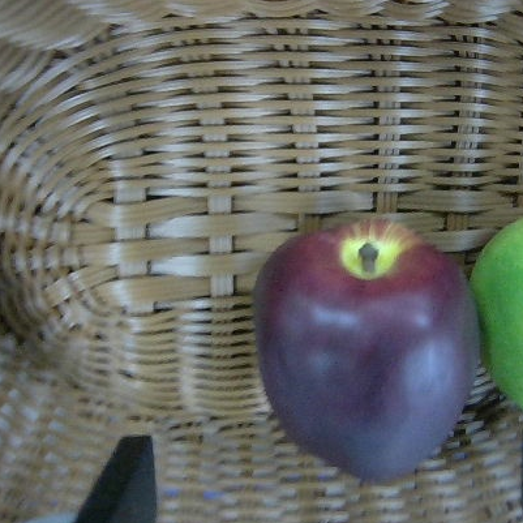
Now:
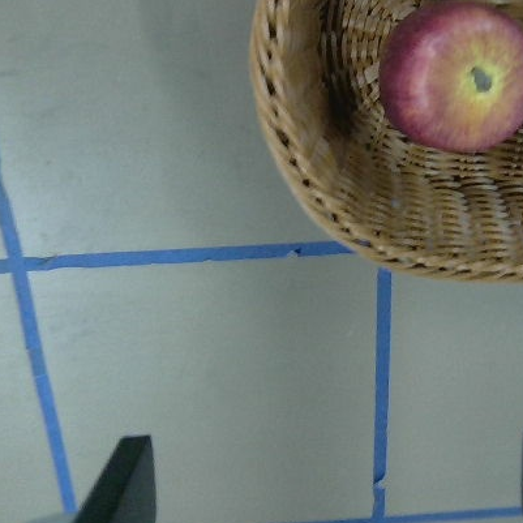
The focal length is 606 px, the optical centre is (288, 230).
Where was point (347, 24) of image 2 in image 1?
[4, 224]
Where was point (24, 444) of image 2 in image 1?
out of view
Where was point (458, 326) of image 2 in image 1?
out of view
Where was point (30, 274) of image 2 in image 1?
out of view
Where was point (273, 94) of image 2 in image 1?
out of view
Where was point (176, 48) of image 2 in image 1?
out of view
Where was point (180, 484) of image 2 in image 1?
out of view
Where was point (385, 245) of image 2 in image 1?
out of view
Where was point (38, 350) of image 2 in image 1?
out of view
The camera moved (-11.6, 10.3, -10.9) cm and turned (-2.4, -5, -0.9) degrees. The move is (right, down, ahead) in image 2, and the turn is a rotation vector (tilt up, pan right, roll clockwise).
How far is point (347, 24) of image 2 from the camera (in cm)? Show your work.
Match in image 1: (4, 224)
Lens distortion: small
With the camera's turn undone = (4, 224) rotated by (2.4, 5, 0.9) degrees = (66, 195)
Parallax in x = 66 - 347 = -281 px
Pixels from centre = 66 - 288 = -222 px
Depth = (focal length * move right - pixels from centre * move ahead) / parallax = (606 * (-11.6) - (-222) * (-10.9)) / (-281) = (-7029.6 - 2419.8) / (-281) = -9449.4 / (-281) = 33.6 cm
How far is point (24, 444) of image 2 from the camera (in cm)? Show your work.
Match in image 1: out of view, so can't triangulate
Depth ≈ 43.4 cm
